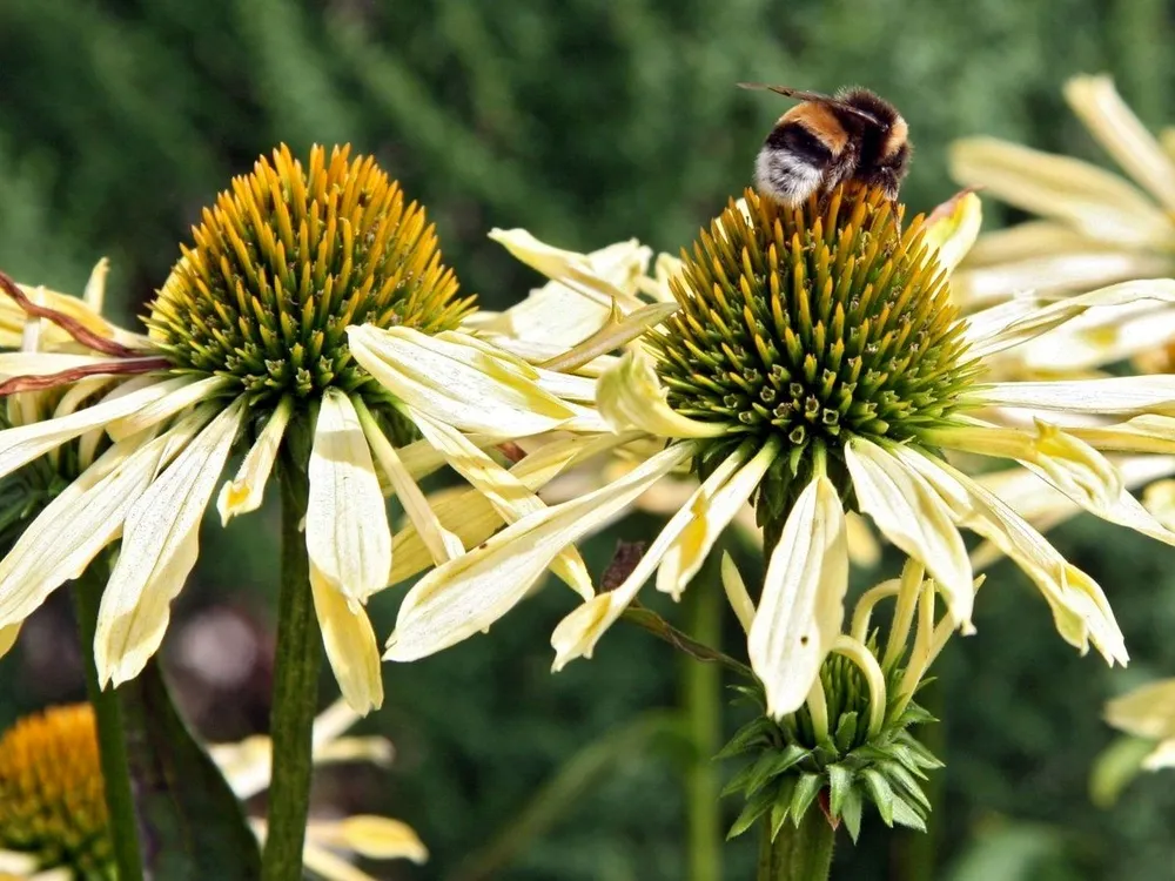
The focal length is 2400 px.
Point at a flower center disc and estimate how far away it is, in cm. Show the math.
Pixel: (302, 275)
Opposite edges: (152, 336), (429, 226)
Span in the image = √((429 − 152)² + (336 − 226)²) = 298 px
Physical span ≈ 3.2 cm
Depth = focal length × physical span ÷ span in the image = 2400 × 3.2 ÷ 298 = 25.8 cm
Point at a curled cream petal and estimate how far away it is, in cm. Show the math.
Pixel: (511, 564)
Opposite edges: (384, 656), (690, 444)
Span in the image = √((690 − 384)² + (656 − 444)²) = 372 px
Physical span ≈ 3.4 cm
Depth = focal length × physical span ÷ span in the image = 2400 × 3.4 ÷ 372 = 21.9 cm
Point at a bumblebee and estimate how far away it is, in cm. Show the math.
Pixel: (832, 145)
Opposite edges: (758, 156), (908, 135)
Span in the image = √((908 − 758)² + (156 − 135)²) = 151 px
Physical span ≈ 1.6 cm
Depth = focal length × physical span ÷ span in the image = 2400 × 1.6 ÷ 151 = 25.4 cm
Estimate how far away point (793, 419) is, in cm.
23.9
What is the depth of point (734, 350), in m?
0.25
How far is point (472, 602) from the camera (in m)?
0.22
